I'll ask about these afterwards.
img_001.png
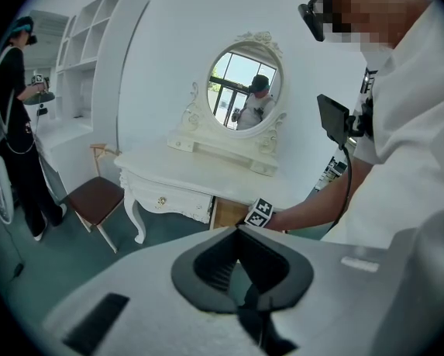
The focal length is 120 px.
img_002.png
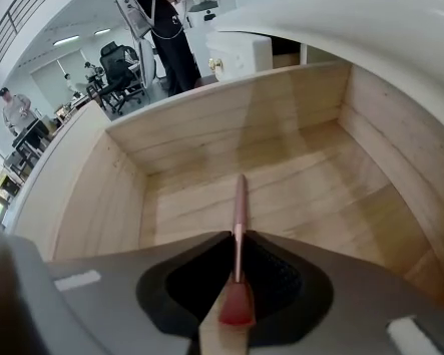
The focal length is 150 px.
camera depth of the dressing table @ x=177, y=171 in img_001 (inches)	21
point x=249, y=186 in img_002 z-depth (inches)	6
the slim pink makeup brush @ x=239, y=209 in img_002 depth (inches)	5
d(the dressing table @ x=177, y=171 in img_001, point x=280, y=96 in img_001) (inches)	30
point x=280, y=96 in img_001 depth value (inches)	23
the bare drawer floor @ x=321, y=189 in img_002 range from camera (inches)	5
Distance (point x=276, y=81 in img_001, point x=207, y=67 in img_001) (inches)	17
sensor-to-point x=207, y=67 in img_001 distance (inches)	21
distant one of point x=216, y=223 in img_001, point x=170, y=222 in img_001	point x=170, y=222 in img_001
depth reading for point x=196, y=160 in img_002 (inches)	7
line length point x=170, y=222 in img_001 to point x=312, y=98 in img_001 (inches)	62
